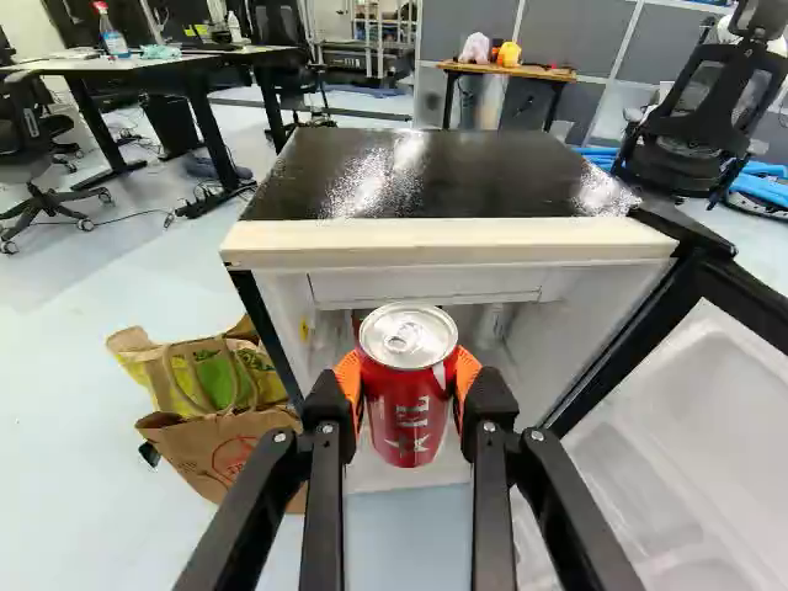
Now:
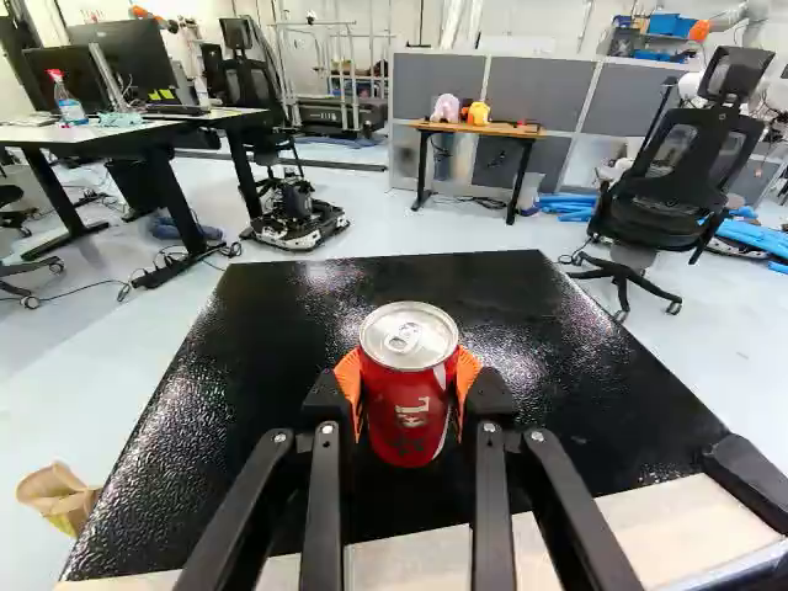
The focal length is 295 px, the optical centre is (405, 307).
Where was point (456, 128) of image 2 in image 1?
[484, 69]
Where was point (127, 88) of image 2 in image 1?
[163, 23]
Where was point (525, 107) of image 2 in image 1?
[558, 50]
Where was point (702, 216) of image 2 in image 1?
[724, 160]
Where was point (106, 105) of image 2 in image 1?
[147, 39]
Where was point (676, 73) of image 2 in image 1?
[716, 14]
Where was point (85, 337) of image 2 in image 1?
[138, 256]
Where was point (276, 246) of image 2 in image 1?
hidden
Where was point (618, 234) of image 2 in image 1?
[640, 178]
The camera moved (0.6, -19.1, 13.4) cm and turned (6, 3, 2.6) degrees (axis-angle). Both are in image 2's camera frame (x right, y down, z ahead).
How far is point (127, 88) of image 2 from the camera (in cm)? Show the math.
Same point in image 1: (163, 23)
Lens distortion: too large to triangulate
Depth ≈ 151.9 cm
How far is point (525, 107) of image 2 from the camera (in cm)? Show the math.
Same point in image 1: (558, 50)
Lens distortion: small
Without the rotation = (558, 50) rotated by (-6, -3, -2.6) degrees = (518, 99)
Disparity in y = 99 - 107 = -8 px, too small to triangulate
Depth ≈ 253.8 cm
